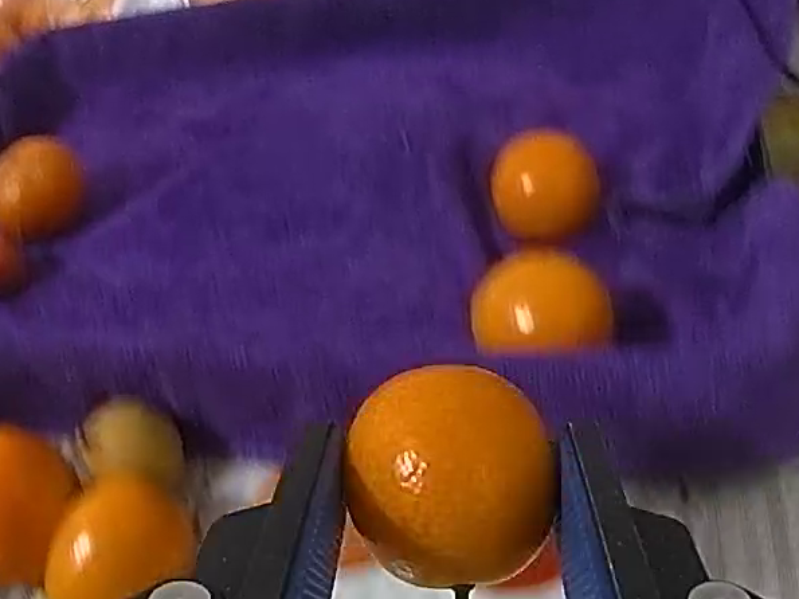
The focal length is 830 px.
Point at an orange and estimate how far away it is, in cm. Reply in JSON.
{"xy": [450, 488], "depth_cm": 10.4}
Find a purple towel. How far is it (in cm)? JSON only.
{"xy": [286, 234], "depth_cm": 27.6}
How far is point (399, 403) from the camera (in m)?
0.113
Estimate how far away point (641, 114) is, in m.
0.291
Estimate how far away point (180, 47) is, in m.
0.370
